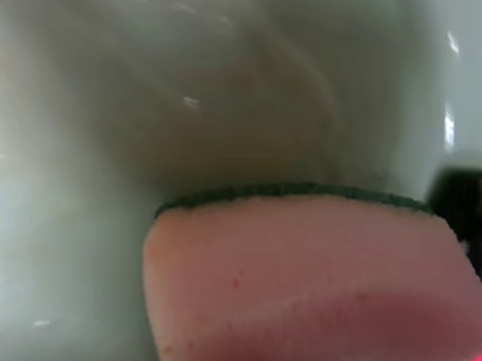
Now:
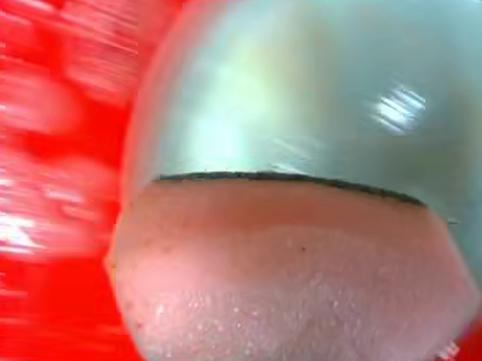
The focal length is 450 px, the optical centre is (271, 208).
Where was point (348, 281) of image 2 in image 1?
moved
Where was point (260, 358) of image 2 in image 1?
moved
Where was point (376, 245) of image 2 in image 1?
moved
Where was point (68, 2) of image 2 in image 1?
out of view
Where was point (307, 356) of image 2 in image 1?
moved
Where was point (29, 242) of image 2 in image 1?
out of view
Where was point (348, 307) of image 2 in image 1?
moved
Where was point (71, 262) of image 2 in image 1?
out of view
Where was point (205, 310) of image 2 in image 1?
moved
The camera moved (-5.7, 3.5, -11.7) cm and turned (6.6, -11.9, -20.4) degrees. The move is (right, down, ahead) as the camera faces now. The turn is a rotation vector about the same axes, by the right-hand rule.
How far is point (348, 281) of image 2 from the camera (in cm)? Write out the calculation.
Match in image 1: it moved, so can't triangulate
Depth ≈ 7.2 cm
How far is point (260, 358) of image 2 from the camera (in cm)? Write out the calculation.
Match in image 1: it moved, so can't triangulate
Depth ≈ 6.7 cm
